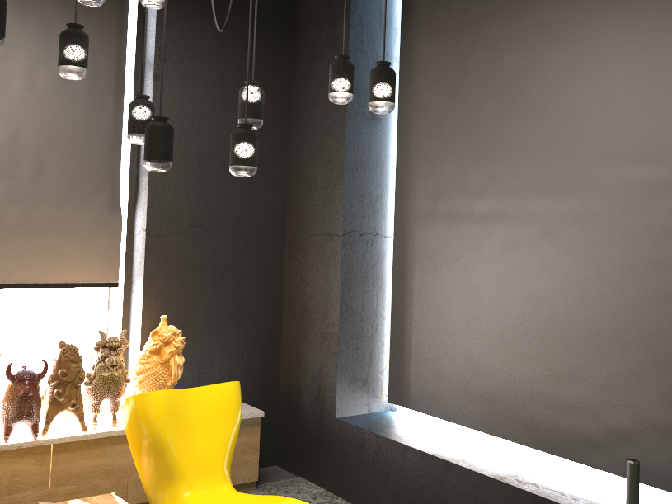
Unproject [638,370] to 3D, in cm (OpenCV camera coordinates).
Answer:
(148, 58, 371)

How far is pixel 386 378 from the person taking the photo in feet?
17.0

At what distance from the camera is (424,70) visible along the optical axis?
4899 millimetres

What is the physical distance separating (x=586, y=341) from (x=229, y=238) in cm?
246

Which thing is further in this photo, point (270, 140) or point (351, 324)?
point (270, 140)

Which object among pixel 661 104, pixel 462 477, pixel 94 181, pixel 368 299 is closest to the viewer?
pixel 661 104

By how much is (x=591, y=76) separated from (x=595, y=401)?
1.70 meters

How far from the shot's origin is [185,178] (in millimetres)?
4913

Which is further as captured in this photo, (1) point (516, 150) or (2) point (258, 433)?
(2) point (258, 433)

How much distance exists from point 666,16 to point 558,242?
127cm

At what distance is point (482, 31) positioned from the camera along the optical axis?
14.8 feet

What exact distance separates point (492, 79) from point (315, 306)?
193 cm

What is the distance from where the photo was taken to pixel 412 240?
4977 mm

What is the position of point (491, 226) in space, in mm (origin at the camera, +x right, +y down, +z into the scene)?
(931, -157, 4440)

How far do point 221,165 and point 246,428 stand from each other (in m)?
1.79

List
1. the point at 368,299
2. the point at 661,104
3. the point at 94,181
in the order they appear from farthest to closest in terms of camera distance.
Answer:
the point at 368,299 → the point at 94,181 → the point at 661,104

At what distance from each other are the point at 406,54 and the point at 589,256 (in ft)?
6.51

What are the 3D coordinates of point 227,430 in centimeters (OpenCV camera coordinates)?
(-58, 95, 394)

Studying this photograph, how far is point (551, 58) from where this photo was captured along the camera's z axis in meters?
4.10

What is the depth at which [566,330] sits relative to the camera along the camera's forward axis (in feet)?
13.2

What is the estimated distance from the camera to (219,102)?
16.5ft

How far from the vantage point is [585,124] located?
3.94 meters
